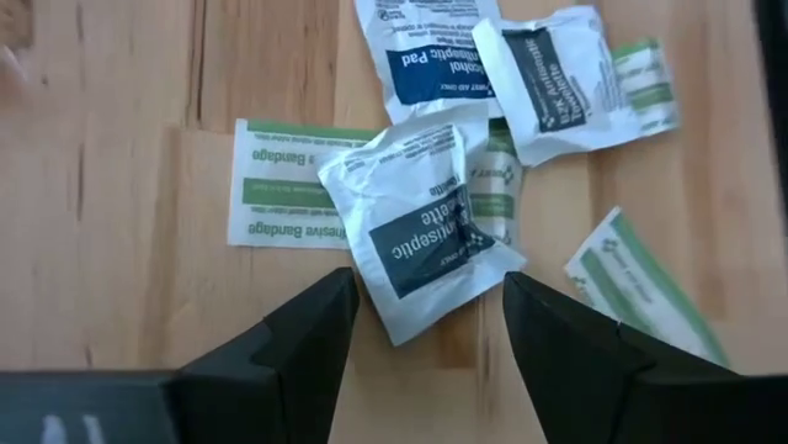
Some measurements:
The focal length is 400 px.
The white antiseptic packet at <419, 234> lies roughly 1.7cm from the fingertips.
